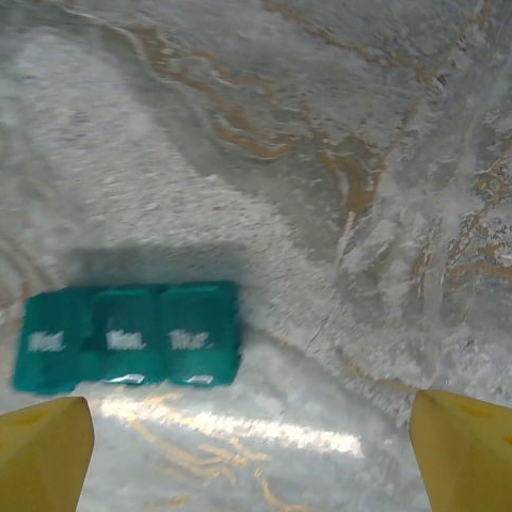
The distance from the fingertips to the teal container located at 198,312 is 0.070 metres.
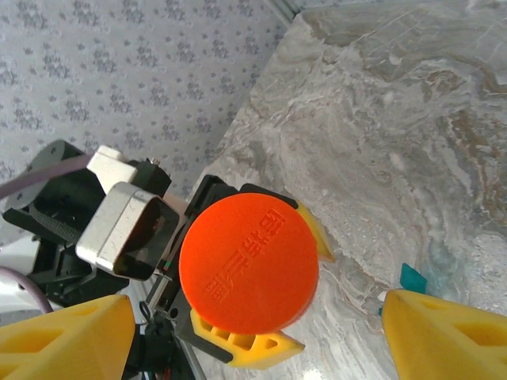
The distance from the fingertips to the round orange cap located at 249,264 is 0.016 metres.
